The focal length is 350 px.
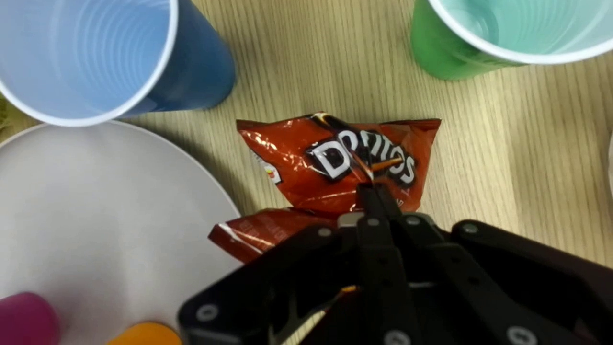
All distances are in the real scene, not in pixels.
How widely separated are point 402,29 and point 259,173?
0.467ft

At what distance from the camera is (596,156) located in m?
0.23

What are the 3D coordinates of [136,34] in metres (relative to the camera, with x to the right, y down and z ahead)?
(-0.110, -0.089, 0.225)

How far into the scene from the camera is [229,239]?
165mm

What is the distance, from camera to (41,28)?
0.561 ft

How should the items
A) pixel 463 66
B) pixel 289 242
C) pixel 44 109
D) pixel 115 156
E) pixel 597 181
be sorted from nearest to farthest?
1. pixel 289 242
2. pixel 44 109
3. pixel 463 66
4. pixel 597 181
5. pixel 115 156

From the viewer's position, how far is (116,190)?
0.27m

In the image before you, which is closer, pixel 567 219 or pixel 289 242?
pixel 289 242

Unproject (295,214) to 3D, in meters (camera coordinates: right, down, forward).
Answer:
(-0.007, 0.020, 0.172)

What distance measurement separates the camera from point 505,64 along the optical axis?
0.15m

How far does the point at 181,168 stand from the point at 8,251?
0.533 ft

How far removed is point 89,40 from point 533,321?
0.23 m

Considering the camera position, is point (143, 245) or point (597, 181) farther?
point (143, 245)

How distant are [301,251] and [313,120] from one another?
80 millimetres

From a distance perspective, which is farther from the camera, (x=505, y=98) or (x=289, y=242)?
(x=505, y=98)

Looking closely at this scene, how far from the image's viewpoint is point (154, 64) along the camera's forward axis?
0.814 feet

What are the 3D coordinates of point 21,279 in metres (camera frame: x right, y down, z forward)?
(-0.229, 0.085, 0.280)

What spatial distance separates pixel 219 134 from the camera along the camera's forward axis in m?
0.26

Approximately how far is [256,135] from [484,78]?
6.42 inches

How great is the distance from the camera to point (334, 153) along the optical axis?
6.67 inches

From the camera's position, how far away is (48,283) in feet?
0.91

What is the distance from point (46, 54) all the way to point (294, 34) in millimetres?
147

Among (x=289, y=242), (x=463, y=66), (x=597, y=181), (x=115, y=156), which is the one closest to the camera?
(x=289, y=242)
